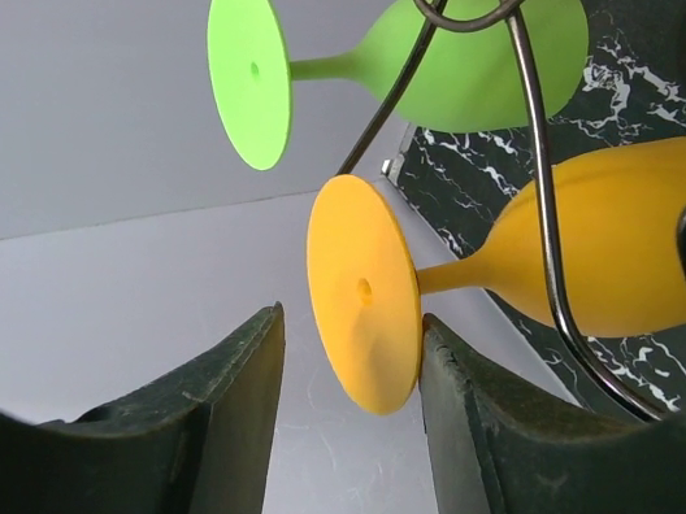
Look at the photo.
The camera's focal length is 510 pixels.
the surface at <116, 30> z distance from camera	17.3 in
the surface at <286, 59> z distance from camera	6.8 in
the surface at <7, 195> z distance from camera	19.4 in
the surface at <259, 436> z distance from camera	4.6 in
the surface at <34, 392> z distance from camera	16.6 in
